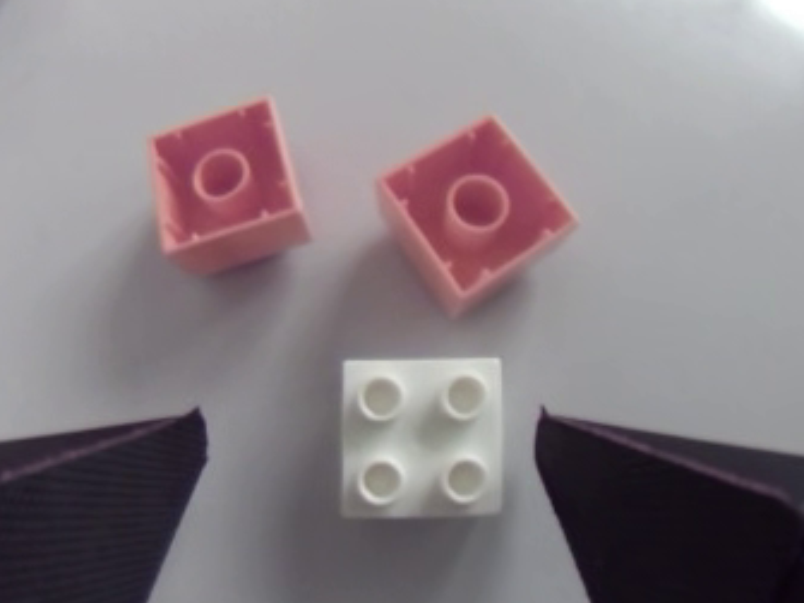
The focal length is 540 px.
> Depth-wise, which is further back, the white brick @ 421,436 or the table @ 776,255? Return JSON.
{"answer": "table"}
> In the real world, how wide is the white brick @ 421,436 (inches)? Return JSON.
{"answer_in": 1.2}
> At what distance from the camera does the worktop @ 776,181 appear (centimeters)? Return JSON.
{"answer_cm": 13.1}
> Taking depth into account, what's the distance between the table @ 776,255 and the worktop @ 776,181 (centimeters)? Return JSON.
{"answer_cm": 2.5}
